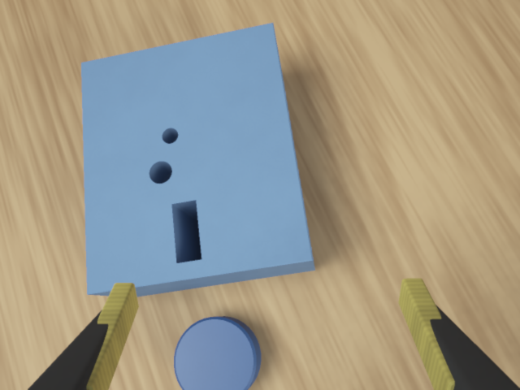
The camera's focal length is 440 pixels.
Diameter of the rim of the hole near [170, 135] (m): 0.01 m
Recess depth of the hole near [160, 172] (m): 0.02 m
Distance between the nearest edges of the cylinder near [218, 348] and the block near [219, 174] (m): 0.02 m
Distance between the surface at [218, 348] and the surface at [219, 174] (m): 0.09 m
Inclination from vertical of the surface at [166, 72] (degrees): 90 degrees
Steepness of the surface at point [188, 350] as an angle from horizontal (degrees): 0 degrees
